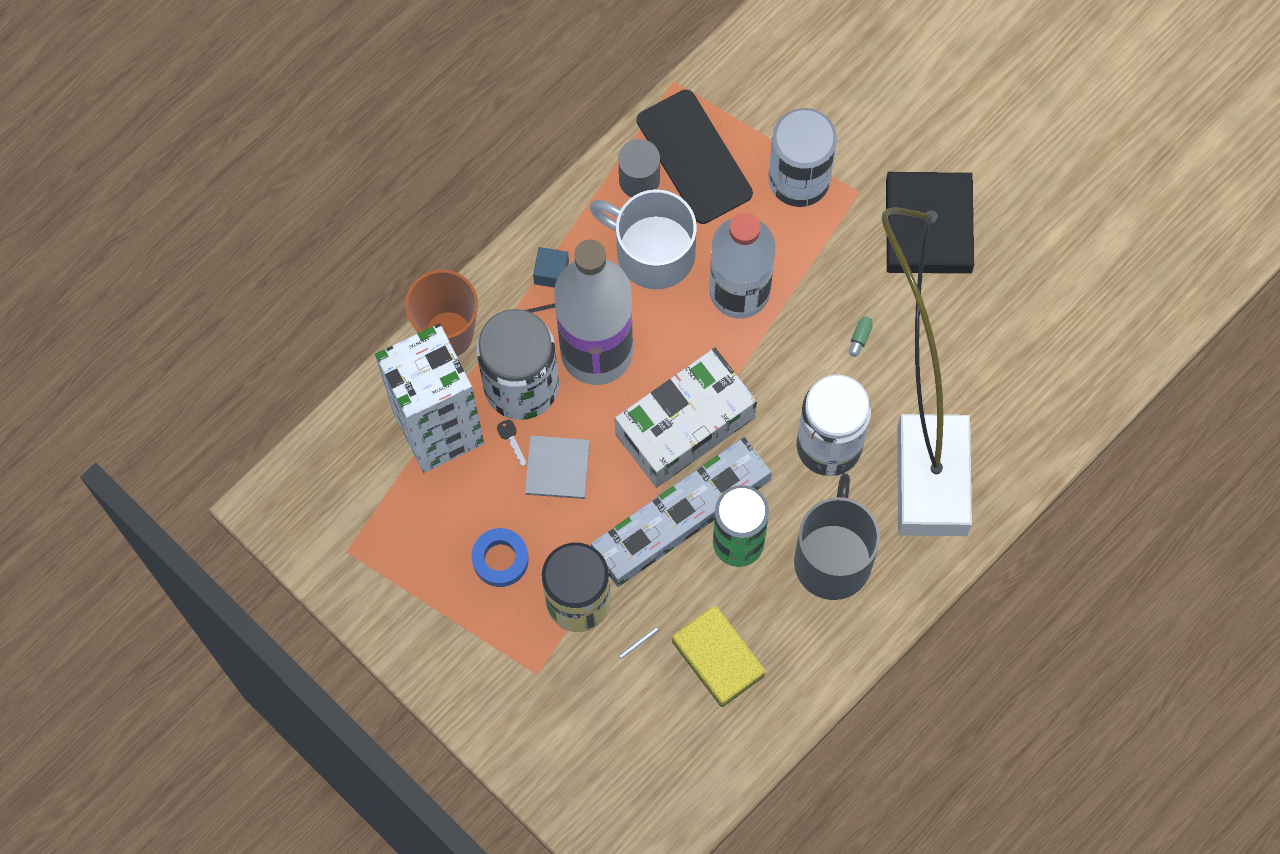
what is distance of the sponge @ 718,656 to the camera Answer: Looking through the camera, the sponge @ 718,656 is about 2.92 m away.
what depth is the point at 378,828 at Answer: The range from the camera to the point at 378,828 is 3.52 m.
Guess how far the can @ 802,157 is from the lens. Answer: The range from the camera to the can @ 802,157 is 2.96 m.
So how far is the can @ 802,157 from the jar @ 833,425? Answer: The real-world distance between the can @ 802,157 and the jar @ 833,425 is approximately 0.29 m.
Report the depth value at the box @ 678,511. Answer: The box @ 678,511 is at a depth of 2.94 m.
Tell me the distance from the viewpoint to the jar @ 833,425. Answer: The photo places the jar @ 833,425 at a depth of 2.85 m.
